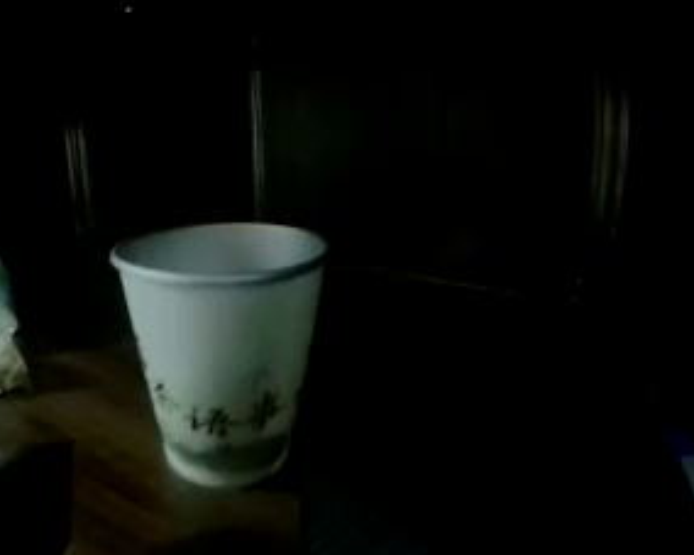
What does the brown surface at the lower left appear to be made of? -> It appears to be wood.
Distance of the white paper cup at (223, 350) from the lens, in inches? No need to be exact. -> 3 inches
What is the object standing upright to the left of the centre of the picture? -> A cup.
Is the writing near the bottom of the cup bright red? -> No, the writing is dark.
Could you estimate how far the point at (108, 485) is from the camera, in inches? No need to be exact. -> 4 inches
